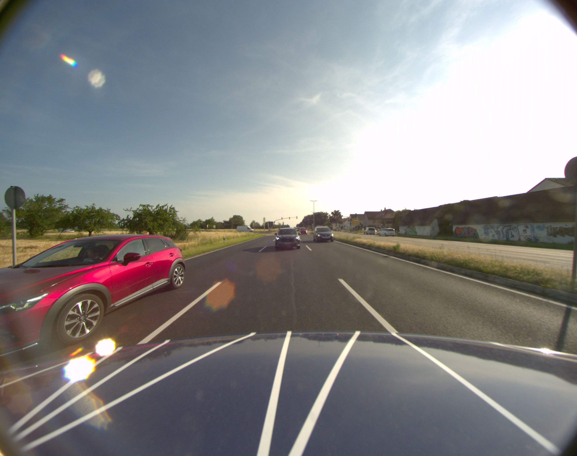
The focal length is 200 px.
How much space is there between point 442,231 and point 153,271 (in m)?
50.0

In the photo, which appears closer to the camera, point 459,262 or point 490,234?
point 459,262

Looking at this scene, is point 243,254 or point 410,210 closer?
point 243,254

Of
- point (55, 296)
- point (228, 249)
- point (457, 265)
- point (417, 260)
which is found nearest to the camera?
point (55, 296)

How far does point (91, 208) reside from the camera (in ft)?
101

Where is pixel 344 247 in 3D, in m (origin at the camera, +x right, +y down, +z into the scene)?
(4.34, 1.37, 15.89)

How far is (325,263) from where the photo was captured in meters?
9.28

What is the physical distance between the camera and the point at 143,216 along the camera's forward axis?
99.0 feet

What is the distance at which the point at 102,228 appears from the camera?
35.5 m

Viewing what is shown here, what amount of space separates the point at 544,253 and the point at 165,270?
20.8 meters

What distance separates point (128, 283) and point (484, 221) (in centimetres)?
4136

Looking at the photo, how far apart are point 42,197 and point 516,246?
202 ft

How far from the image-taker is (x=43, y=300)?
2641 mm

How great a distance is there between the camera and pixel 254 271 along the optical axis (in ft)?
26.2

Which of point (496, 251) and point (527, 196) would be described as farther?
point (527, 196)

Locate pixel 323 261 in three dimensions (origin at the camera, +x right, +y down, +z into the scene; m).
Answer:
(1.64, 1.52, 9.76)

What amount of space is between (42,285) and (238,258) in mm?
8784

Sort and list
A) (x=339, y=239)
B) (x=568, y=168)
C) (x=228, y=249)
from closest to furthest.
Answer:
(x=568, y=168), (x=228, y=249), (x=339, y=239)

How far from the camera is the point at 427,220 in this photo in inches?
1716

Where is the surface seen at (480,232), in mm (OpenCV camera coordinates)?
(29226, 364, 31046)

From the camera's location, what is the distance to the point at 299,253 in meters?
13.4

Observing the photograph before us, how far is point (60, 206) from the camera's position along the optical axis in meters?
33.3

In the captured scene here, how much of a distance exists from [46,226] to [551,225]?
65.9 m
